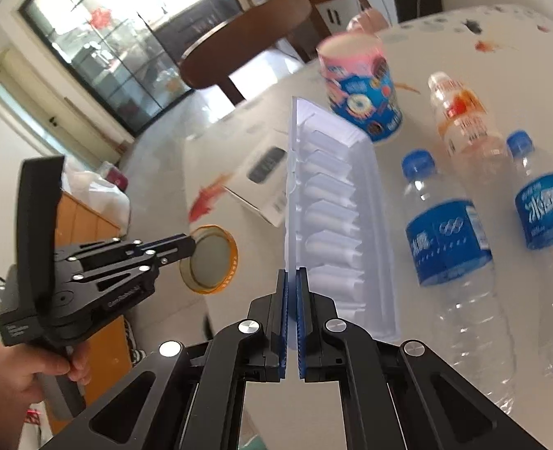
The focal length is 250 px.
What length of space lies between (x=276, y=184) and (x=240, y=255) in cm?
8.4

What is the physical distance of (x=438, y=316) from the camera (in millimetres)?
163

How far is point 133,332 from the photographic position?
1.19 metres

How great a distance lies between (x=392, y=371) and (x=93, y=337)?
121.7cm

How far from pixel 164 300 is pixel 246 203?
117.0 cm

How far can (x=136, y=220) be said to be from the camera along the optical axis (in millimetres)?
1584

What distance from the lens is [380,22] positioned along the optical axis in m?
0.62

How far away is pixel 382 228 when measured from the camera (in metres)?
0.17

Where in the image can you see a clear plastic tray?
(325, 217)

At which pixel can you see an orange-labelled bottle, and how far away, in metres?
(461, 115), 0.169 metres

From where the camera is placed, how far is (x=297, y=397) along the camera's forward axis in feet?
0.60

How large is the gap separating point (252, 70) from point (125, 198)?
1.49 m

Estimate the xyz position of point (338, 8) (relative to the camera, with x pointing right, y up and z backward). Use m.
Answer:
(0.360, 1.351, -1.107)

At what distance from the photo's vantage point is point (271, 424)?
6.99 inches

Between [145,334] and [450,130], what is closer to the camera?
[450,130]

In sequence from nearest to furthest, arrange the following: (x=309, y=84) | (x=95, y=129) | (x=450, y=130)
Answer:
1. (x=450, y=130)
2. (x=309, y=84)
3. (x=95, y=129)

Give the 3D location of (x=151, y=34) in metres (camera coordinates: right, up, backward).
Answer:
(-1.311, 1.895, -1.765)

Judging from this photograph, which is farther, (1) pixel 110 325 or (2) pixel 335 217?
(1) pixel 110 325

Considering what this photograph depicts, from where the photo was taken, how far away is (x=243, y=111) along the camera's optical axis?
38.3cm
